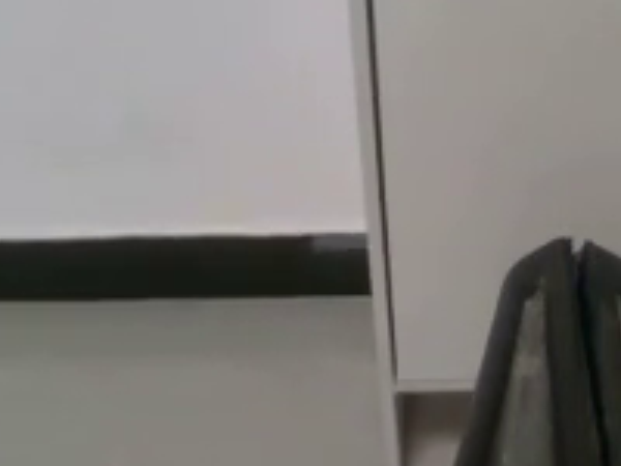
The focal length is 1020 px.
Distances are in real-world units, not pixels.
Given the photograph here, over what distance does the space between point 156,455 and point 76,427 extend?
3.55 inches

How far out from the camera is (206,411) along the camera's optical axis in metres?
1.009

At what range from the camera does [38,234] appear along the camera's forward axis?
1105 mm

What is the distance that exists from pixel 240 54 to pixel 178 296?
29.3 centimetres

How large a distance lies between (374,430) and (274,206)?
254mm

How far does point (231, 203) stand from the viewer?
3.496ft

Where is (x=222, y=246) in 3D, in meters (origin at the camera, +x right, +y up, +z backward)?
(-0.089, -0.016, -1.090)

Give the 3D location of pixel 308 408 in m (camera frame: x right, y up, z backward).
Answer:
(-0.001, -0.172, -0.995)

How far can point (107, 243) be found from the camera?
1101mm

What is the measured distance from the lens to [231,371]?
104.5 centimetres

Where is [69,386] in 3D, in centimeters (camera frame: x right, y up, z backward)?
(-23.4, -15.4, -104.9)

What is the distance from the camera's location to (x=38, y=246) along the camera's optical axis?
1.107 metres

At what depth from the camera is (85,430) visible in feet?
3.299

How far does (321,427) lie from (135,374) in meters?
0.203

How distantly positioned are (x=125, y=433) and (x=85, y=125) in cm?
29.5

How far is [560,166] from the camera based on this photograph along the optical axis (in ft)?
2.144

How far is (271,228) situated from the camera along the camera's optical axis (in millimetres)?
1079

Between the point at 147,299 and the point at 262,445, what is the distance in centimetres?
24.6
